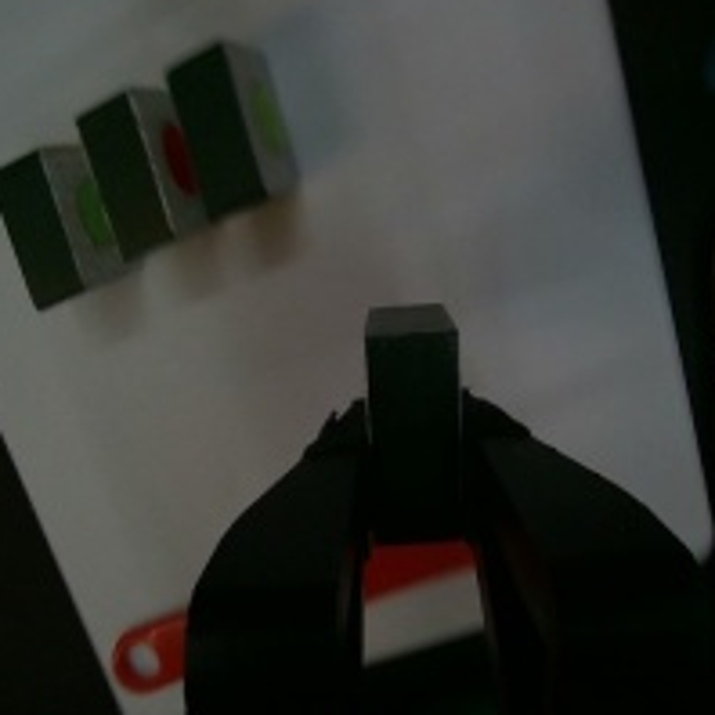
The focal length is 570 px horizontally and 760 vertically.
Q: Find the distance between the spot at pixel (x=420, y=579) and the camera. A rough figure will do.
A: roughly 254 mm
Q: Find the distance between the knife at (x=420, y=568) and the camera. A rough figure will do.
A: roughly 252 mm
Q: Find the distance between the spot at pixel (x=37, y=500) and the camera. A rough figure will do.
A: roughly 295 mm
